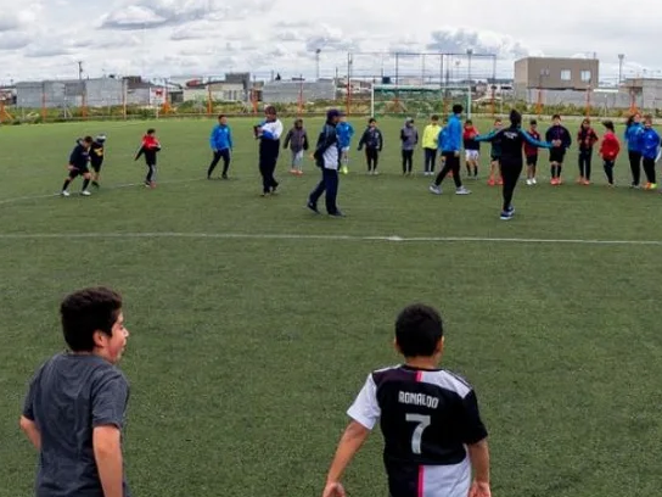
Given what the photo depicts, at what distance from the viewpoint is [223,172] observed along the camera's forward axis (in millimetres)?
26082

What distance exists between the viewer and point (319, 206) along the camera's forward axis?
65.6 ft

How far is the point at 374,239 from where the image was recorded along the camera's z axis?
53.6 ft

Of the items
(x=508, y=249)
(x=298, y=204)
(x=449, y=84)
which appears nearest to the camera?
(x=508, y=249)

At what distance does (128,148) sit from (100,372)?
109 ft

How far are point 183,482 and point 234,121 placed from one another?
4723 centimetres

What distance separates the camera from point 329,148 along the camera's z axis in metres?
18.5

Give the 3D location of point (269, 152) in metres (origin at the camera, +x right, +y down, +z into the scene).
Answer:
(-1.38, -2.21, 21.67)

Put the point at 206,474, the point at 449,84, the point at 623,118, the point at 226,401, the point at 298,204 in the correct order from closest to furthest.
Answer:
the point at 206,474 → the point at 226,401 → the point at 298,204 → the point at 623,118 → the point at 449,84

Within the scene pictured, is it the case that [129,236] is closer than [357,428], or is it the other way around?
[357,428]

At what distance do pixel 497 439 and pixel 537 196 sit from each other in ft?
48.4

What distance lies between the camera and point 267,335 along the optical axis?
35.2 ft

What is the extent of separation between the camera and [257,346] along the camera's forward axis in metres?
10.3

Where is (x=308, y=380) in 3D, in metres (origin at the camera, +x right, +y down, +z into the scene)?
(-0.20, 1.28, 9.22)

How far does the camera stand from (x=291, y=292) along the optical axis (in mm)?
12597

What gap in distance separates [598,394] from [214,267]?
7124mm

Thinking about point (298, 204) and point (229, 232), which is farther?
point (298, 204)

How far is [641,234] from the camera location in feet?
55.2

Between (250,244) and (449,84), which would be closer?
(250,244)

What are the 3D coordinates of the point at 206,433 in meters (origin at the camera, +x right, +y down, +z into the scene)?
(-1.02, 1.52, 7.95)

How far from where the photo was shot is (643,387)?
8794mm

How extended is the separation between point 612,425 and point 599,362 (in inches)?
68.5

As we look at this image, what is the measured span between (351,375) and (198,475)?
2510mm
